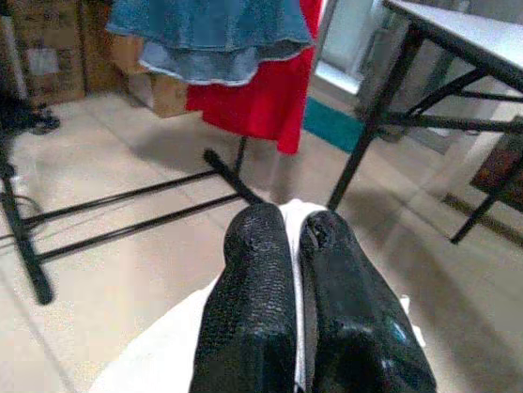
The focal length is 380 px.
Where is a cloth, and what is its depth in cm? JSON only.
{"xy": [211, 23], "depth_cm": 81.1}
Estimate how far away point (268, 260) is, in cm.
7.0
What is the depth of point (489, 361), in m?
0.941
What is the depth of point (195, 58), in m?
0.854
